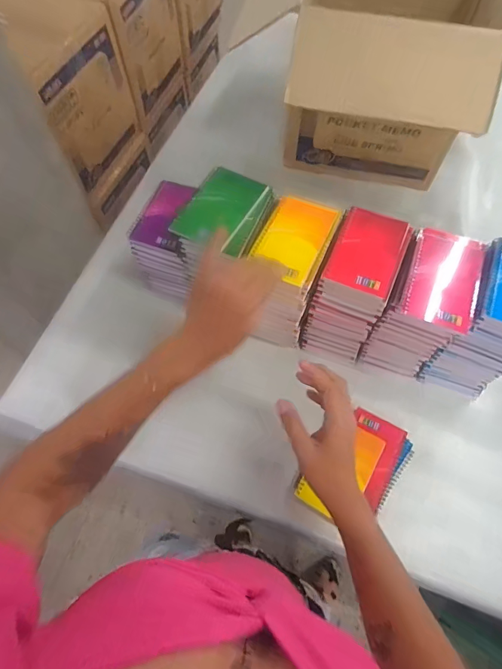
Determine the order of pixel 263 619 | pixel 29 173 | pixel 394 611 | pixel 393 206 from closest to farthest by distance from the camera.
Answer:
pixel 263 619, pixel 394 611, pixel 29 173, pixel 393 206

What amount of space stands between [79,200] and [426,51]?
75.0 centimetres

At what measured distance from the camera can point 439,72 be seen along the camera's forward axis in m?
0.61

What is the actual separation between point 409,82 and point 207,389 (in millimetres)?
564

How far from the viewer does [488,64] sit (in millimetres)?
588

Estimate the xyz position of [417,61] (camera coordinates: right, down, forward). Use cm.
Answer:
(25.3, -41.4, 61.3)

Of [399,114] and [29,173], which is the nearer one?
[399,114]

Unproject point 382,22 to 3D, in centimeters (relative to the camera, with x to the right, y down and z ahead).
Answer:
(20.3, -48.3, 62.6)

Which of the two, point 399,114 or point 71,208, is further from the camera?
point 71,208

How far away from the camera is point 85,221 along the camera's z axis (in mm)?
978

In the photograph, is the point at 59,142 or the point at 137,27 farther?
the point at 137,27

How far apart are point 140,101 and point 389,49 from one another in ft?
2.26

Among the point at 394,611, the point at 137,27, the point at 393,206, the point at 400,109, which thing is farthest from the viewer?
the point at 137,27

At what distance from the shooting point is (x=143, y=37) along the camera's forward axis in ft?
3.24

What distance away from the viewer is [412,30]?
24.38 inches

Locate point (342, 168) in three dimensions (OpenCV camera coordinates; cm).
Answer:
(19.1, -34.9, 84.7)

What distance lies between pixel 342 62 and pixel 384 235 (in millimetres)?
302

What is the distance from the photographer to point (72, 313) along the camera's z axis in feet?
2.39

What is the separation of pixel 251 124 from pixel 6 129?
51.5 cm

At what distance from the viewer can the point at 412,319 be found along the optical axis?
1.918ft

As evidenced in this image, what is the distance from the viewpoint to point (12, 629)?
0.23m

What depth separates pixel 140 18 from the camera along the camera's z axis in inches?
37.70

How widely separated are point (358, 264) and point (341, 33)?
15.27 inches
